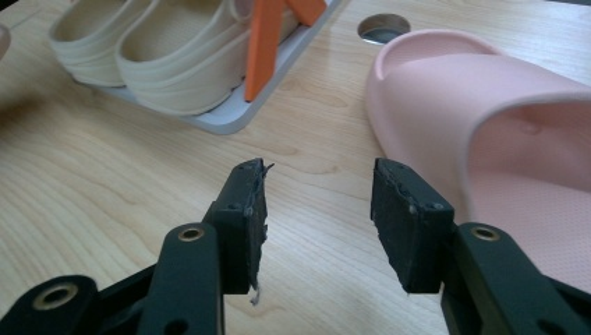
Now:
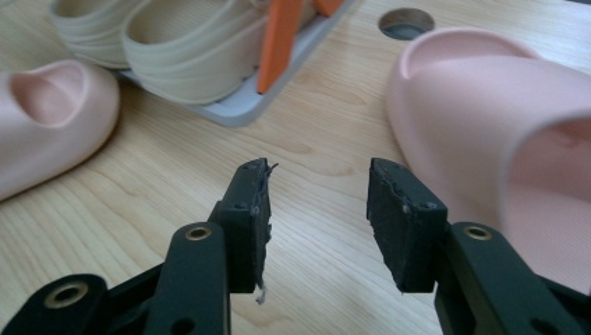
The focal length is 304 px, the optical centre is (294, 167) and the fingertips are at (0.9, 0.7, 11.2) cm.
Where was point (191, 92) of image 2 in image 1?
[183, 104]
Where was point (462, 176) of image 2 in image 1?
[432, 165]
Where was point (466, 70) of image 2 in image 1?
[432, 68]
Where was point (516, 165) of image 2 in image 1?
[476, 151]
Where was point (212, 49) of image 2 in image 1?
[200, 63]
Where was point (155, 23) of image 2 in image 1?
[147, 41]
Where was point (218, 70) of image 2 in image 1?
[207, 82]
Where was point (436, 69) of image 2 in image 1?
[408, 68]
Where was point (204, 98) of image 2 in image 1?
[195, 109]
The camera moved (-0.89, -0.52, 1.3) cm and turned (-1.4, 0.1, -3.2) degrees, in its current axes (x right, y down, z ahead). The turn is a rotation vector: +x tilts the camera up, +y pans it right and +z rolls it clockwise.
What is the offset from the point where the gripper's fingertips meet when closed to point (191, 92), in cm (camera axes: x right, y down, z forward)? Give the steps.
Same point in image 1: (183, 104)
Lens distortion: small
Without the rotation = (183, 104) rotated by (1.4, -0.1, 3.2) degrees = (186, 90)
Parallax in x = 186 - 191 = -5 px, too small to triangulate
Depth by eye ≈ 21.8 cm
Right of the camera = (x - centre x) * depth / focal length = (191 - 294) * 21.8 / 304 = -7.4 cm
Down from the camera = (y - centre y) * depth / focal length = (92 - 167) * 21.8 / 304 = -5.4 cm
From the fingertips = (right, down, depth) - fingertips = (-7.4, -5.4, 21.8) - (0.9, 0.7, 11.2) = (-8.3, -6.1, 10.6) cm
Between the fingers? no
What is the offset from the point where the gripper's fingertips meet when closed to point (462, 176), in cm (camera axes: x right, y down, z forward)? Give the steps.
Same point in image 1: (432, 165)
Lens distortion: small
Without the rotation = (432, 165) rotated by (1.4, -0.1, 3.2) degrees = (431, 165)
Parallax in x = 431 - 462 = -31 px
Pixels from centre = 431 - 294 = 137 px
Depth = (focal length * move right - pixels from centre * move ahead) / parallax = (304 * (-0.89) - 137 * 1.3) / (-31) = (-270.56 - 178.1) / (-31) = -448.66 / (-31) = 14.5 cm
Right of the camera = (x - centre x) * depth / focal length = (462 - 294) * 14.5 / 304 = 8.0 cm
Down from the camera = (y - centre y) * depth / focal length = (176 - 167) * 14.5 / 304 = 0.4 cm
From the fingertips = (right, down, depth) - fingertips = (8.0, 0.4, 14.5) - (0.9, 0.7, 11.2) = (7.1, -0.3, 3.3) cm
Between the fingers? no
